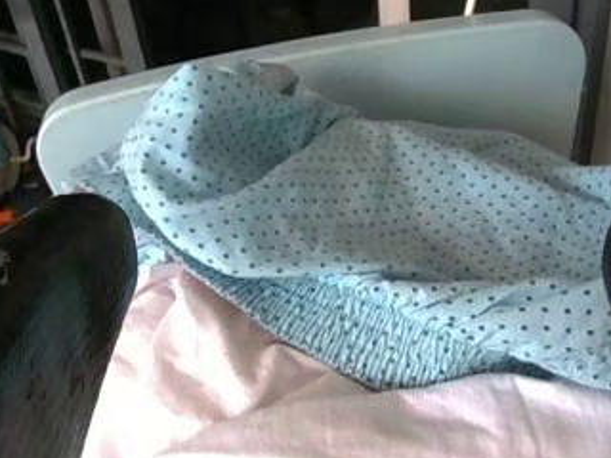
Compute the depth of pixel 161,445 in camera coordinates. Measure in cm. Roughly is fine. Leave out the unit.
26
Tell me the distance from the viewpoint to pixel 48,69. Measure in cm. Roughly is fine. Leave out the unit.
130
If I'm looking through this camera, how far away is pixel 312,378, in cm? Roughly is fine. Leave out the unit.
27
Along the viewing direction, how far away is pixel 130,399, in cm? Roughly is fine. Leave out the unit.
27
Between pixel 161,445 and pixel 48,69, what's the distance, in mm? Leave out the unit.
1157
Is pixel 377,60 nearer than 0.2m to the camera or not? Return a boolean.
false
